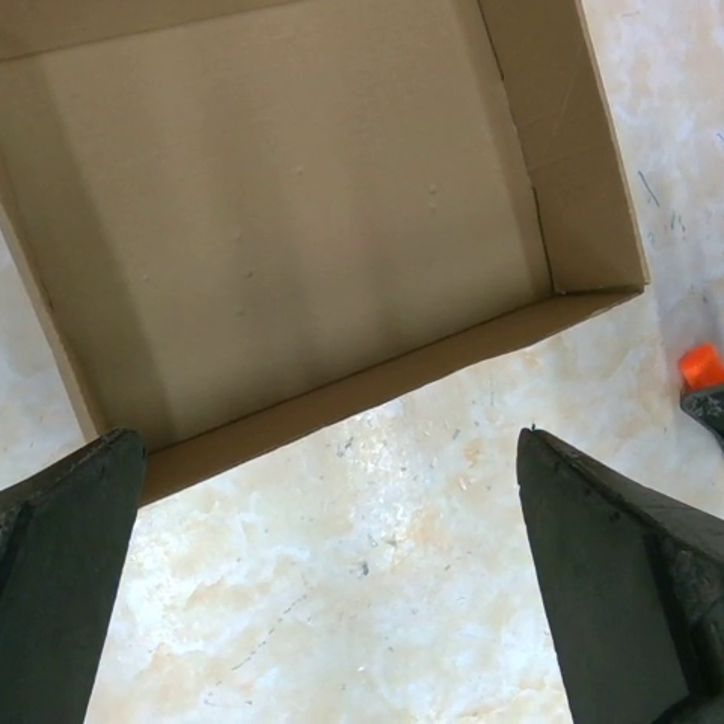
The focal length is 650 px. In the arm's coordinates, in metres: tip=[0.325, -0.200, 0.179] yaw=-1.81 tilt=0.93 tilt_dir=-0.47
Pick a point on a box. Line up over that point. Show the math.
Box: pixel (305, 189)
Where the gripper would land: (224, 411)
Error right in the picture ≈ 0.037 m
Error up in the picture ≈ 0.107 m
Picture right, in the arm's axes = (cos(yaw), sin(yaw)) = (cos(-1.81), sin(-1.81)) = (-0.237, -0.972)
Picture up, in the arm's axes = (-sin(yaw), cos(yaw)) = (0.972, -0.237)
Move = error right × picture right + error up × picture up = 0.037 × (-0.237, -0.972) + 0.107 × (0.972, -0.237) = (0.095, -0.061) m
Goal = tip + move = (0.325, -0.200) + (0.095, -0.061) = (0.420, -0.261) m
Distance to move = √(0.095² + (-0.061)²) = 0.113 m
Lined up to begin with (within 0.02 m)? 0.113 ≥ 0.02, so no
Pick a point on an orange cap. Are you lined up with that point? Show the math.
Orange cap: pixel (700, 365)
Where the gripper would land: (224, 411)
Error right in the picture ≈ 0.282 m
Error up in the picture ≈ 0.025 m
Picture right, in the arm's axes = (cos(yaw), sin(yaw)) = (cos(-1.81), sin(-1.81)) = (-0.237, -0.972)
Picture up, in the arm's axes = (-sin(yaw), cos(yaw)) = (0.972, -0.237)
Move = error right × picture right + error up × picture up = 0.282 × (-0.237, -0.972) + 0.025 × (0.972, -0.237) = (-0.043, -0.280) m
Goal = tip + move = (0.325, -0.200) + (-0.043, -0.280) = (0.282, -0.480) m
Distance to move = √((-0.043)² + (-0.280)²) = 0.283 m
Lined up (within 0.02 m)? 0.283 ≥ 0.02, so no
